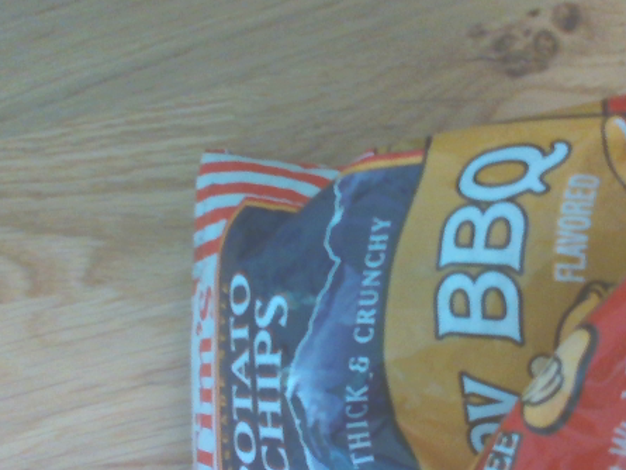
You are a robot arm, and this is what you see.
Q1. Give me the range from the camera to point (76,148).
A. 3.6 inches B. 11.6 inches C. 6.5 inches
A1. B.

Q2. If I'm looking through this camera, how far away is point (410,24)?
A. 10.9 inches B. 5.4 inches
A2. A.

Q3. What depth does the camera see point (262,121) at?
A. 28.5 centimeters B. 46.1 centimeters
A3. A.

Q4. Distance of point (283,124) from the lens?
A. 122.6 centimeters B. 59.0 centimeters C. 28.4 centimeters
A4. C.

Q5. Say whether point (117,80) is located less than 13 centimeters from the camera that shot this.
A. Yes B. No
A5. B.

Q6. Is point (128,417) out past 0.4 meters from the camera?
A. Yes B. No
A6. B.

